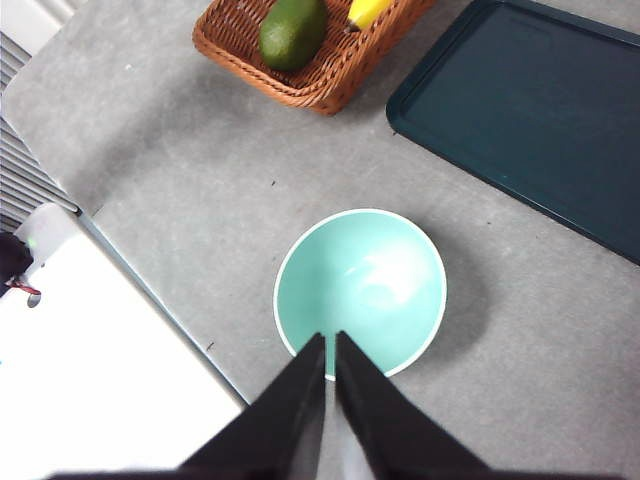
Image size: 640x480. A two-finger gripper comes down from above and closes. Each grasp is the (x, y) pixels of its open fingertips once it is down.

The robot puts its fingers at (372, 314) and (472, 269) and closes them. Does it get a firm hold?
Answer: Yes

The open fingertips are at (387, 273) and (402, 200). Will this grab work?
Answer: Yes

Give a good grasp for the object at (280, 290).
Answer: [[397, 263], [431, 228]]

